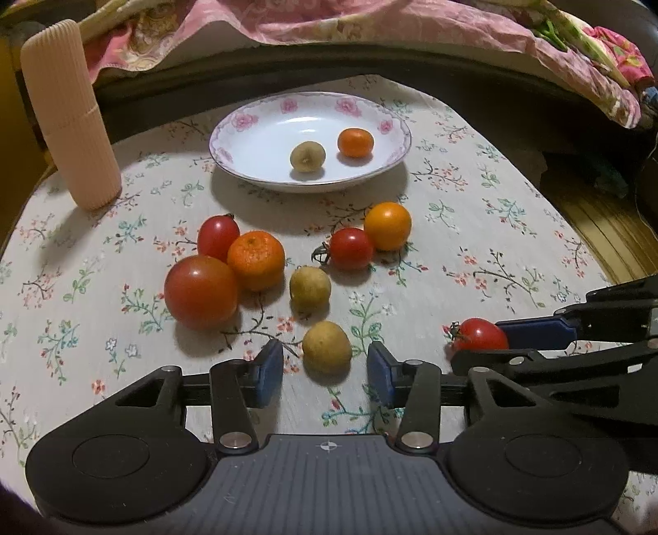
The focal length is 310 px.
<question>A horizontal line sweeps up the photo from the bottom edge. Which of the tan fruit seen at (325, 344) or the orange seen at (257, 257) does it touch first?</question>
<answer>the tan fruit</answer>
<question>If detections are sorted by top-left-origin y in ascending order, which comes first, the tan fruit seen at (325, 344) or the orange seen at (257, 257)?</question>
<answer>the orange</answer>
